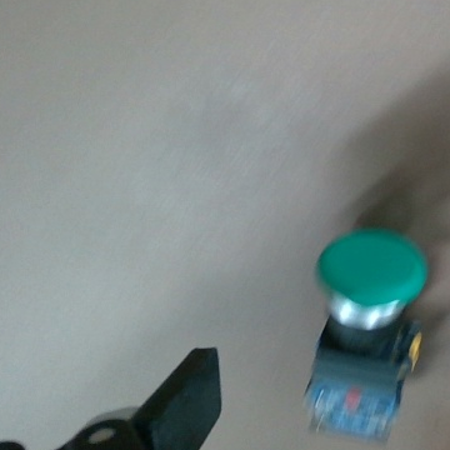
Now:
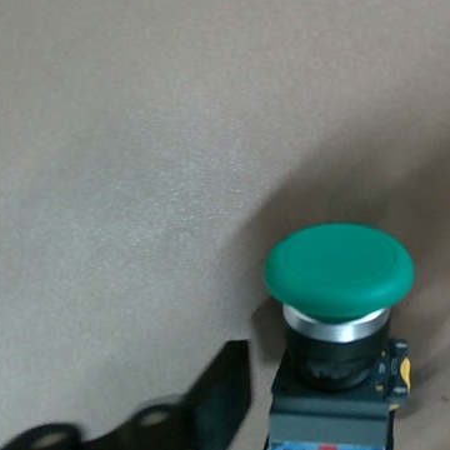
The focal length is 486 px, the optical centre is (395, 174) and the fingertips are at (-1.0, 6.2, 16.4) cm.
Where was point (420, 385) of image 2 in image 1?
[428, 356]
